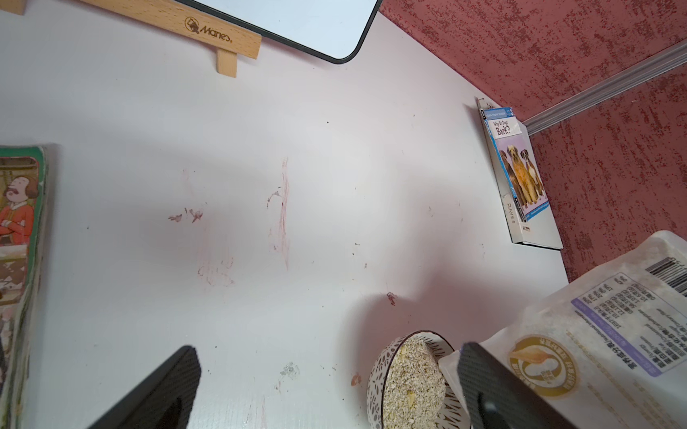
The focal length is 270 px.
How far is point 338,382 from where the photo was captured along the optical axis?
0.262 meters

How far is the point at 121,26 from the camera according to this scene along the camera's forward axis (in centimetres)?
22.3

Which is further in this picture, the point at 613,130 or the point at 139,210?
the point at 613,130

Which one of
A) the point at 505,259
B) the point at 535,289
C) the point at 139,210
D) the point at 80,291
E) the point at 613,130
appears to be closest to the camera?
the point at 80,291

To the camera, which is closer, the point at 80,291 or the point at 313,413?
the point at 80,291

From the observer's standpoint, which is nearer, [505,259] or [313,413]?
[313,413]

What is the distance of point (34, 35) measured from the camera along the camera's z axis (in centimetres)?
18.6

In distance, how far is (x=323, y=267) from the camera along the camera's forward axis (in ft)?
0.933

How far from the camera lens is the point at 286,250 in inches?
10.41

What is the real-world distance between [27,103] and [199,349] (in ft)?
0.671

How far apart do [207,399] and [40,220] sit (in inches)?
6.18

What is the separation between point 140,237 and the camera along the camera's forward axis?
19.7 centimetres

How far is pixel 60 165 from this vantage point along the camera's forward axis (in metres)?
0.179

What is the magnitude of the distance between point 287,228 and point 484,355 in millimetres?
210

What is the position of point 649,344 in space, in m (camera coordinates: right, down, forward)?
(0.206, 0.082, 0.197)

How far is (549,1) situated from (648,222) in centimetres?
48.7

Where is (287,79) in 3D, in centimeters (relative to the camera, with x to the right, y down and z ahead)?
(-6.8, -15.3, 32.0)

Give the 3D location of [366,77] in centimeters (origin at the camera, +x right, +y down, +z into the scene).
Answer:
(3.5, -19.9, 41.4)

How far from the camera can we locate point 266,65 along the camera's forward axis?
30.7cm

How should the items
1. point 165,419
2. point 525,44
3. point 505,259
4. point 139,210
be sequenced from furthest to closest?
point 525,44 → point 505,259 → point 139,210 → point 165,419

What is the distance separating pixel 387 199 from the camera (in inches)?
14.50

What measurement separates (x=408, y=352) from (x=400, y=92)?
0.374 metres

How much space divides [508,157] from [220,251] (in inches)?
23.12
